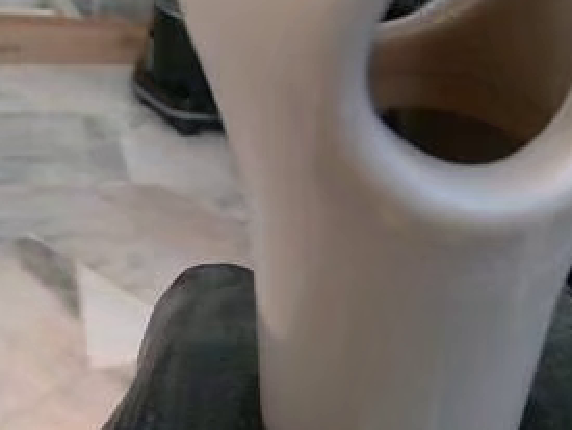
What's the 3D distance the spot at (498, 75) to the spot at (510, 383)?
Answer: 2.3 centimetres.
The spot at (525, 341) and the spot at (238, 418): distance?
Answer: 2.3 centimetres.
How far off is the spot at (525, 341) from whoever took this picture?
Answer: 5.8 centimetres.
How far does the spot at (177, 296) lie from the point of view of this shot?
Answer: 7.9 centimetres.
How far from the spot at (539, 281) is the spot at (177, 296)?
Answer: 3.5 centimetres.
